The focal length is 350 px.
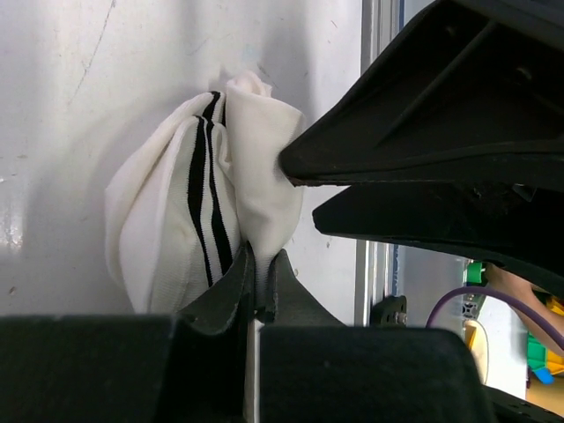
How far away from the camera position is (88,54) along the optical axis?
3.92 inches

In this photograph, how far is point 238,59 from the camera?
15.1cm

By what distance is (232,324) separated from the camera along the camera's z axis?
0.226 ft

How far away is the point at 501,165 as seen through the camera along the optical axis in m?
0.092

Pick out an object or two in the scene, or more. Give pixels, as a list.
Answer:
- striped sock [168, 229]

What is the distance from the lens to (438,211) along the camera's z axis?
0.491ft

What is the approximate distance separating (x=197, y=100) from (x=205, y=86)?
19 millimetres

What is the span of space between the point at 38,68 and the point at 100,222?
4.4 centimetres

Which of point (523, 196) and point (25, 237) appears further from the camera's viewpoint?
point (523, 196)

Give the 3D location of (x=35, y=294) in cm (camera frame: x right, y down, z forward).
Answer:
(-6.5, 2.2, 9.1)

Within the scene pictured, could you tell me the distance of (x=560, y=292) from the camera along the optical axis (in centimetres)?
13.4

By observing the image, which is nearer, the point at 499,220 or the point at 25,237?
the point at 25,237

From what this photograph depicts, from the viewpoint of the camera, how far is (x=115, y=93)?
10.7 cm

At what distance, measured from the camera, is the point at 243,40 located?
0.153 m

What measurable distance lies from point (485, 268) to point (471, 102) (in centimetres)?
73.0

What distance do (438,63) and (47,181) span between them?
0.423 feet

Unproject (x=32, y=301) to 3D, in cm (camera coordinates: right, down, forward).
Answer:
(-6.6, 2.3, 9.0)

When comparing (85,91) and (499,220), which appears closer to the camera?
(85,91)
